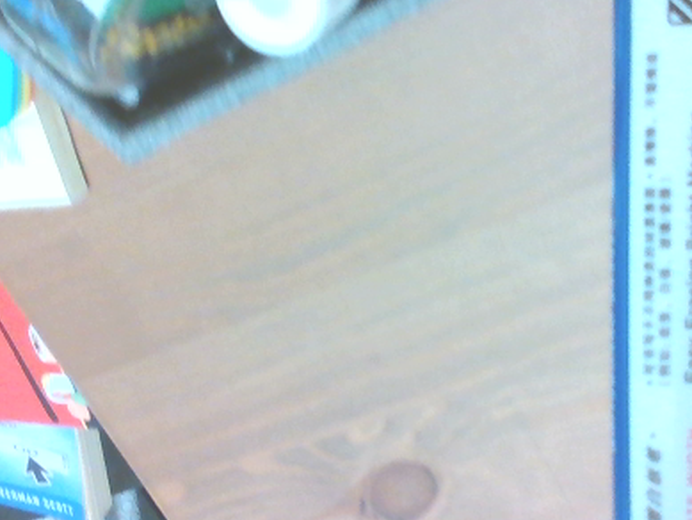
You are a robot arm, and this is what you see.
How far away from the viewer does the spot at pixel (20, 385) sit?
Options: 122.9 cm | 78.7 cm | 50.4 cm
78.7 cm
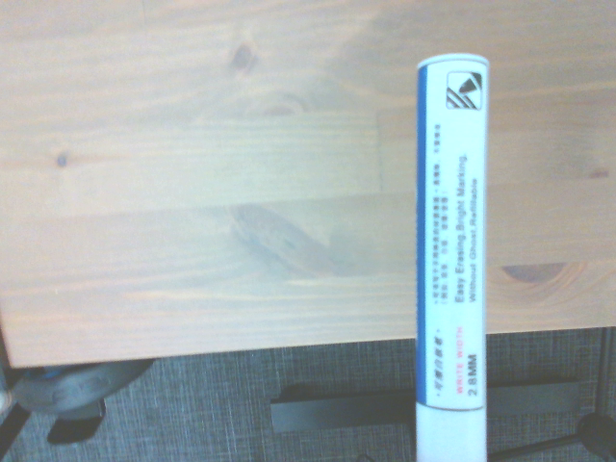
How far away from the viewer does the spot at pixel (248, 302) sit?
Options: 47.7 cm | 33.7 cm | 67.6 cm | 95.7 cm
33.7 cm
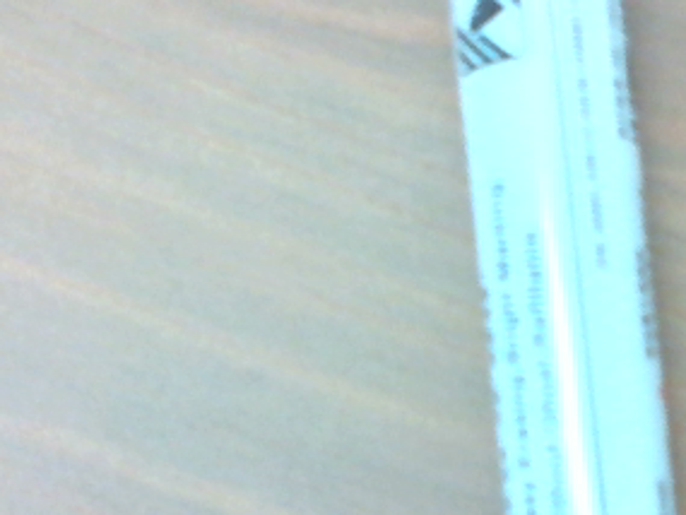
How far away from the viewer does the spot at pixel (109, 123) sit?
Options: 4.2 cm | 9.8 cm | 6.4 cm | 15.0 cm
15.0 cm
